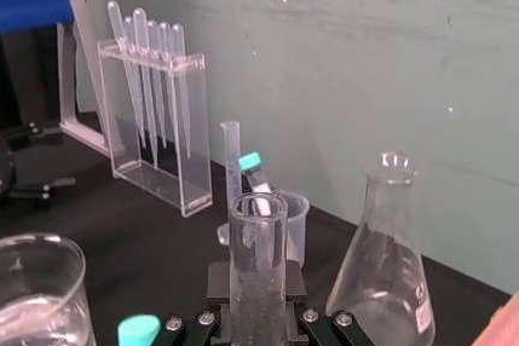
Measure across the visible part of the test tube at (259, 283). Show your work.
Real size ≈ 1.7 cm
Edges: (230, 283), (284, 283)
Size in the image = 284 - 230 = 54 px
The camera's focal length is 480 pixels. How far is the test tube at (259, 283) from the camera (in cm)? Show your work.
Distance from the camera = focal length · real size / size in the image = 480 · 1.7 / 54 = 15.1 cm
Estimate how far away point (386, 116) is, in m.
0.794
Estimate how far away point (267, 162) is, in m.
1.048
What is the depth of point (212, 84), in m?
1.123
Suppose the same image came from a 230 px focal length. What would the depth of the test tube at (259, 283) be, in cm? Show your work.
Distance from the camera = focal length · real size / size in the image = 230 · 1.7 / 54 = 7.2 cm
